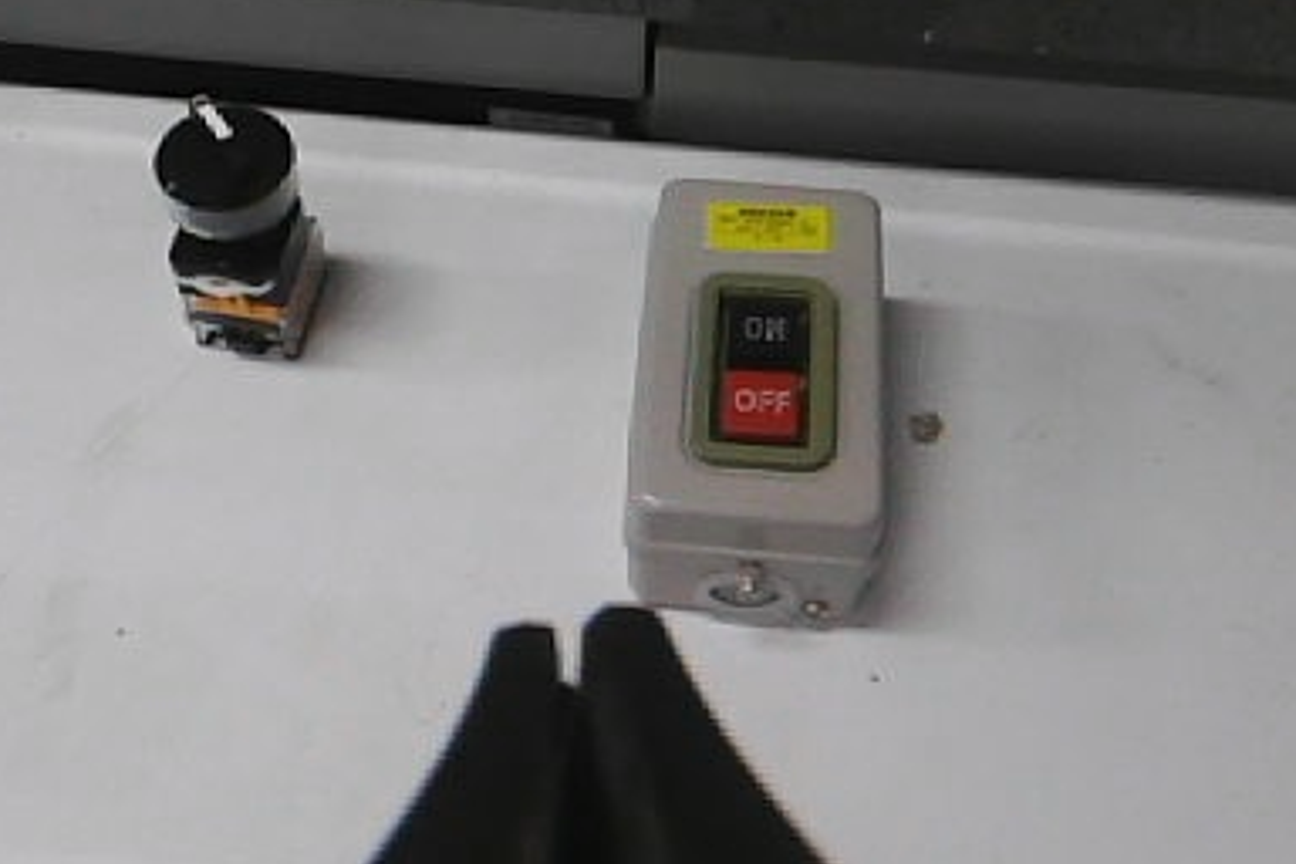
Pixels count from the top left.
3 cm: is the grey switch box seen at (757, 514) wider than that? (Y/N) Y.
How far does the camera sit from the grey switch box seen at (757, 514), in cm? 36.7 cm.
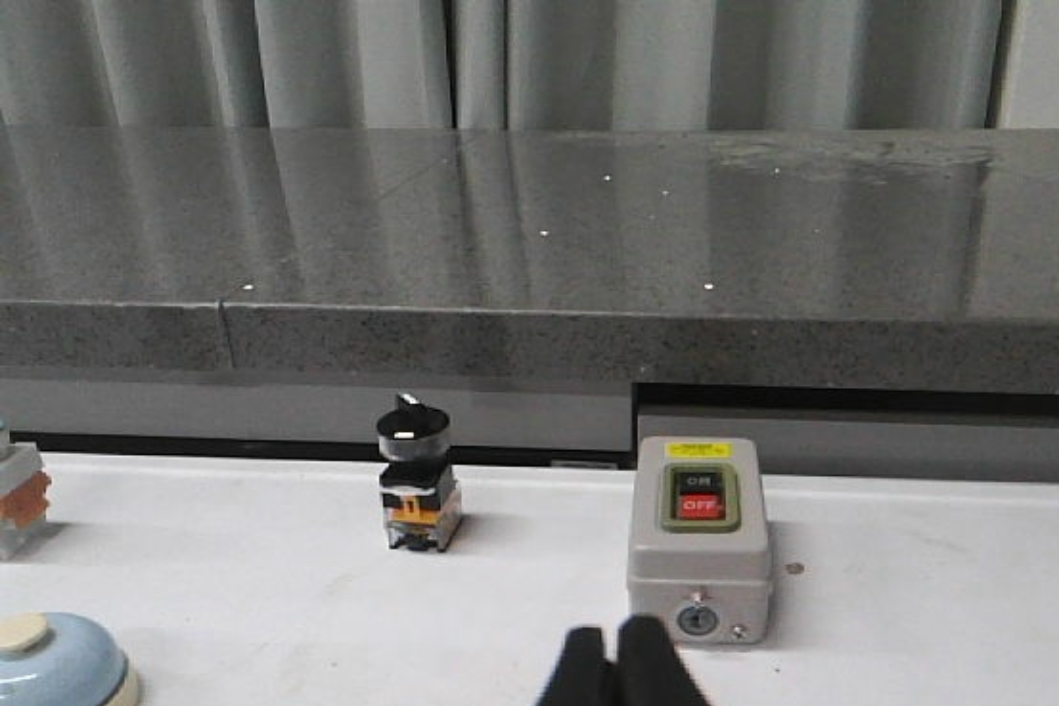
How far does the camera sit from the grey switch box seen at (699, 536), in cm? 38.4 cm.
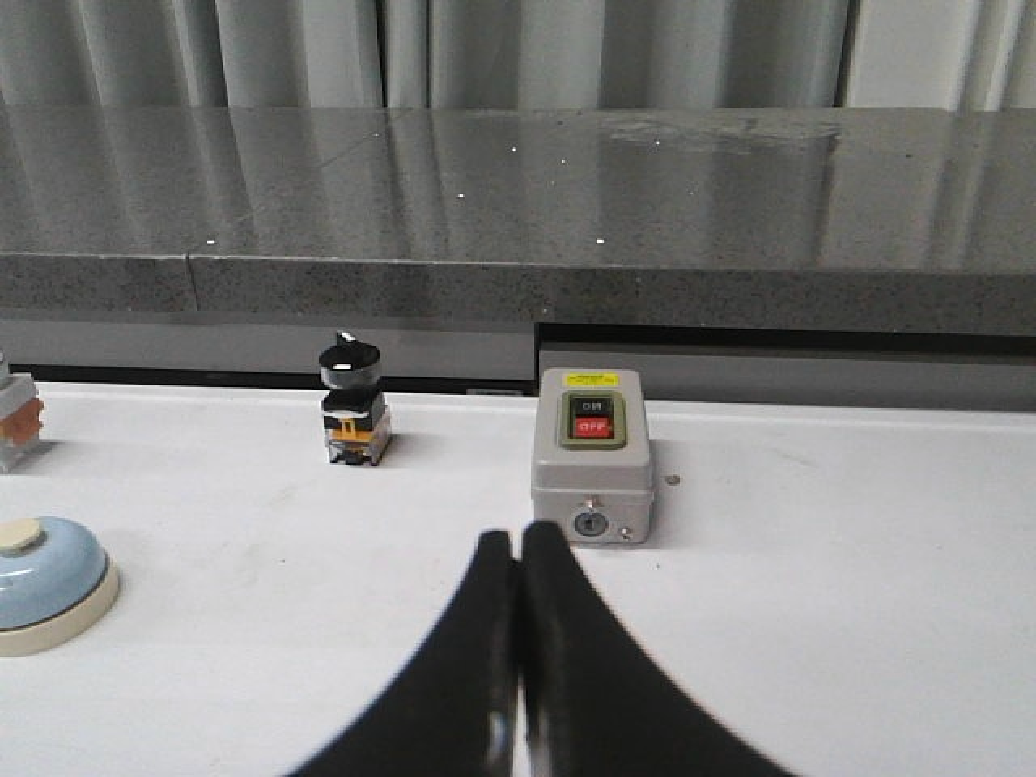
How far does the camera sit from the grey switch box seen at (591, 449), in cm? 38.6 cm.
